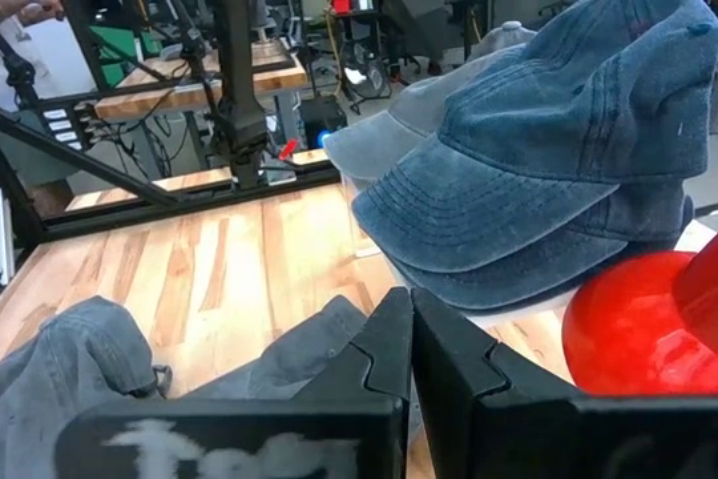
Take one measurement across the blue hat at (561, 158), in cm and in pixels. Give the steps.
True size ≈ 12.8 cm
Edge pixels: (499, 60), (608, 231)
Size in pixels = √((608 − 499)² + (231 − 60)²) = 203 px
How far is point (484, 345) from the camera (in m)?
0.074
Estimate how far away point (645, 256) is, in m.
0.241
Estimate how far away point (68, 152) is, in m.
0.667
